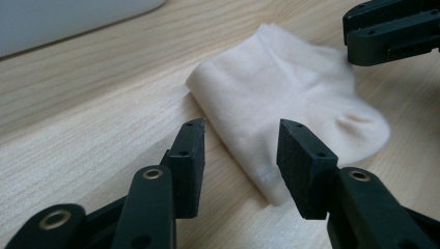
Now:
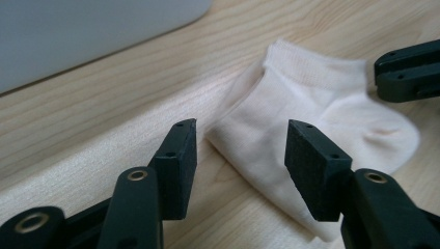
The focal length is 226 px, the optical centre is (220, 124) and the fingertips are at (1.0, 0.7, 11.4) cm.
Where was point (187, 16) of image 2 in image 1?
[146, 4]
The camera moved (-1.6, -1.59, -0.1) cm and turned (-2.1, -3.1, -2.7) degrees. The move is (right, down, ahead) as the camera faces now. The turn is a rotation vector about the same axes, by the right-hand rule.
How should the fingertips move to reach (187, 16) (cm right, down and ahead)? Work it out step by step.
In image 1: (146, 4)
Lens distortion: small
Without the rotation = (146, 4) rotated by (2.1, 3.1, 2.7) degrees = (164, -8)
Disparity in y = -8 − 16 = -24 px
Pixels from centre = -8 − 124 = -132 px
Depth = (focal length × move down − pixels from centre × move ahead) ÷ disparity = (226 × (-1.59) − (-132) × (-0.1)) ÷ (-24) = (-359.34 − 13.2) ÷ (-24) = -372.54 ÷ (-24) = 15.5 cm
Right of the camera = (x − centre x) × depth ÷ focal length = (187 − 220) × 15.5 ÷ 226 = -2.3 cm
Down from the camera = (y − centre y) × depth ÷ focal length = (16 − 124) × 15.5 ÷ 226 = -7.4 cm
Offset = (right, down, depth) − fingertips = (-2.3, -7.4, 15.5) − (1.0, 0.7, 11.4) = (-3.3, -8.1, 4.1) cm
Would closing now pinch that exact spot? no
